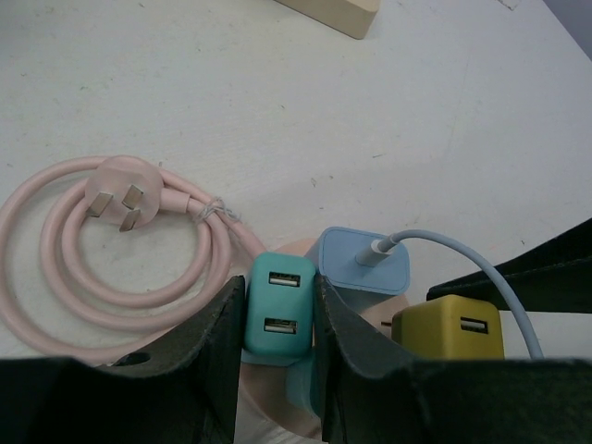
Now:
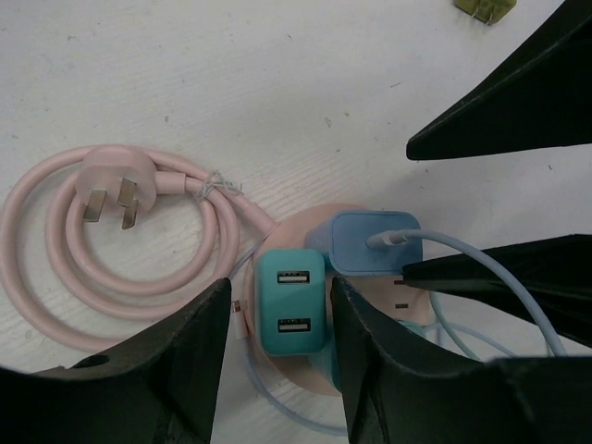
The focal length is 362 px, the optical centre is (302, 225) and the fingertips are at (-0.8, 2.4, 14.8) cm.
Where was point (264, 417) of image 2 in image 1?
out of view
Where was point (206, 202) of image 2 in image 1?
[204, 224]
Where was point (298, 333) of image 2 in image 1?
[283, 334]
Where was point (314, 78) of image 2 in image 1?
[303, 143]
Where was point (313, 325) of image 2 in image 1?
[298, 328]
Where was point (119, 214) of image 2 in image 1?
[118, 221]
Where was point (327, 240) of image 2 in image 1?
[318, 254]
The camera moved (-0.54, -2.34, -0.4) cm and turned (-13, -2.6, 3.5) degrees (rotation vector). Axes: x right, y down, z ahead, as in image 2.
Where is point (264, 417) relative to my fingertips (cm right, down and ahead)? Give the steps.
Match in image 1: out of view, so can't triangulate
Depth ≈ 19.5 cm
Right of the camera ≈ -2.1 cm
Down from the camera ≈ 10.5 cm
Offset = (right, down, depth) − fingertips = (-2.1, 10.5, 19.5) − (-0.8, 2.4, 14.8) = (-1.3, 8.1, 4.7) cm
Between the fingers? no
